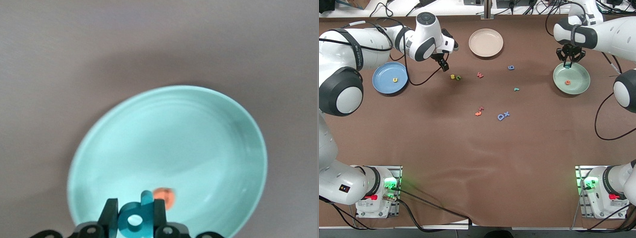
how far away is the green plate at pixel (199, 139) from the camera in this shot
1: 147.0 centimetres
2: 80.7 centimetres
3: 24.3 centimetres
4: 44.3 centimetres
3
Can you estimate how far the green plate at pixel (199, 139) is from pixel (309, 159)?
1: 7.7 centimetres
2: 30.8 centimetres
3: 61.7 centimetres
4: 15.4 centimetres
4
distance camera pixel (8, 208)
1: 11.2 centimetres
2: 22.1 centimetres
2
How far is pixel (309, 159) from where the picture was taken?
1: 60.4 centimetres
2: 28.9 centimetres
2
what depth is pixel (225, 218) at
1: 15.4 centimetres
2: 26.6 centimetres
2
